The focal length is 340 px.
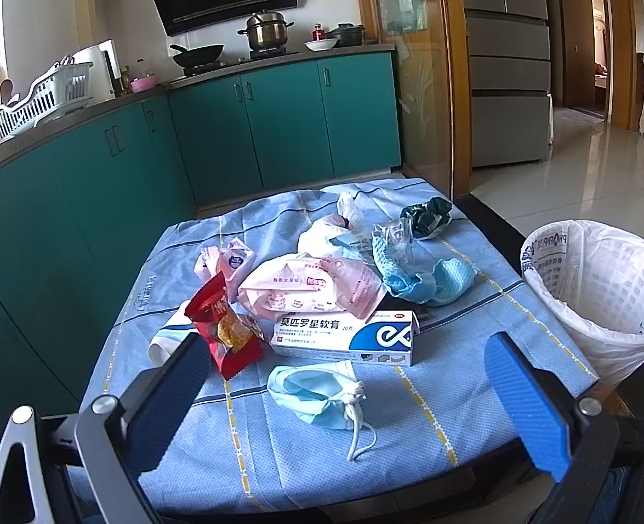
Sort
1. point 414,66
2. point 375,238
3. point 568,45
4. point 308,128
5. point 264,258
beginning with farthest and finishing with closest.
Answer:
1. point 568,45
2. point 308,128
3. point 414,66
4. point 264,258
5. point 375,238

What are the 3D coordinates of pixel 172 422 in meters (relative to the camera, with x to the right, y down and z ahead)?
(-0.044, 0.047, 0.084)

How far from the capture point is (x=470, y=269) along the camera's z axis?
1.198ft

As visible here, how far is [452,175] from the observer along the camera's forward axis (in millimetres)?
1375

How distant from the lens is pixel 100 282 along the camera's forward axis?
2.682 feet

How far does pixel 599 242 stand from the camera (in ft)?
1.43

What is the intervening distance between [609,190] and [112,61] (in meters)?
2.67

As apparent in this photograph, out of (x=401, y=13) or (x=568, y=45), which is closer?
(x=401, y=13)

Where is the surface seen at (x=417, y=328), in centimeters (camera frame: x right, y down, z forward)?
(8.8, 6.3, 30.1)

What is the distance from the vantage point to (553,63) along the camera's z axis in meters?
3.22

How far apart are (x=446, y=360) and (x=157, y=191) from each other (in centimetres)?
141.3

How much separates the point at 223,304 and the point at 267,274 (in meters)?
0.05

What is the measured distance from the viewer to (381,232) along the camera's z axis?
0.37m

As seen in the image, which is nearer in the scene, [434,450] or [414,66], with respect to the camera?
[434,450]

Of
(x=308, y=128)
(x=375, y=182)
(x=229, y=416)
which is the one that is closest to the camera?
(x=229, y=416)

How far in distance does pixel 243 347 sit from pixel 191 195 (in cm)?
172.8

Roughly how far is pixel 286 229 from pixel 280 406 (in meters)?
0.31

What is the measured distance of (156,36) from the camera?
5.597 feet

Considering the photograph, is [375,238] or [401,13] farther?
[401,13]

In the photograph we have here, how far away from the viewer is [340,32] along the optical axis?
5.329 feet

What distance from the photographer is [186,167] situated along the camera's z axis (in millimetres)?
1771

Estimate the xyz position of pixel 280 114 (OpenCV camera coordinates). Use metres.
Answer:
(-0.234, -0.798, 1.703)

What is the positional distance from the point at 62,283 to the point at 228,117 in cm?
132.7
